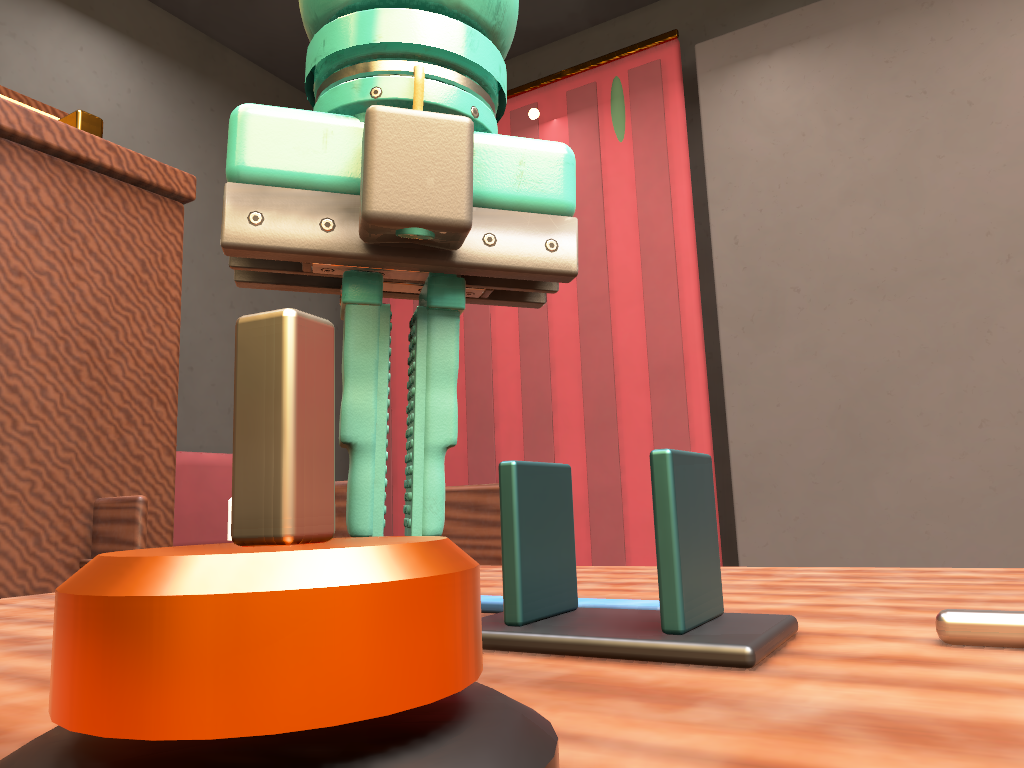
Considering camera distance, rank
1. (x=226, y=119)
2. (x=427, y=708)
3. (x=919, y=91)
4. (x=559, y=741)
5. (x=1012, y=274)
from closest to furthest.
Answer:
(x=427, y=708) → (x=559, y=741) → (x=1012, y=274) → (x=919, y=91) → (x=226, y=119)

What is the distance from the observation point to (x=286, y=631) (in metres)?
0.145

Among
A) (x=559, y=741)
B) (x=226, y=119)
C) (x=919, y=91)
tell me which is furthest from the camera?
(x=226, y=119)

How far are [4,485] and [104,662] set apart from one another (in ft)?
10.502

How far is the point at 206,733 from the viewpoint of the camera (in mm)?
140

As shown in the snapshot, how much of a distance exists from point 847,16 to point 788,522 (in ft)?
9.941

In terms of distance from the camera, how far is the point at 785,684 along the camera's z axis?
296mm

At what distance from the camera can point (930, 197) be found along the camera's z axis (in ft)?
13.731

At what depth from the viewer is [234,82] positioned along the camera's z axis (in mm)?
5956

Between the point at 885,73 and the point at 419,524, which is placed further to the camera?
the point at 885,73

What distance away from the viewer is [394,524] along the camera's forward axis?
5809 mm

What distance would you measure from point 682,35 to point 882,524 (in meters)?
3.620

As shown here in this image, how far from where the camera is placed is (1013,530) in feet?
12.497

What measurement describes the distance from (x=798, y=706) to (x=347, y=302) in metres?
0.207

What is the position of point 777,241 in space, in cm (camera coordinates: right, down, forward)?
(160.8, -86.3, 459.0)

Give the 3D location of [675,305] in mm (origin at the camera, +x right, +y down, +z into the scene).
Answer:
(1042, -500, 4830)

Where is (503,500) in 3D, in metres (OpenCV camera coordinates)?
(-0.005, 0.063, 0.412)

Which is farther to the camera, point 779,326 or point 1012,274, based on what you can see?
point 779,326

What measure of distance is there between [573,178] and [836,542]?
4455mm

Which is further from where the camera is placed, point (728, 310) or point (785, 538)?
point (728, 310)

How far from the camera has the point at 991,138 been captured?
4.066m

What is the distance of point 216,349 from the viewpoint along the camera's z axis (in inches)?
217.17

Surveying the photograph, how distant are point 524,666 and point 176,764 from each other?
0.703 ft
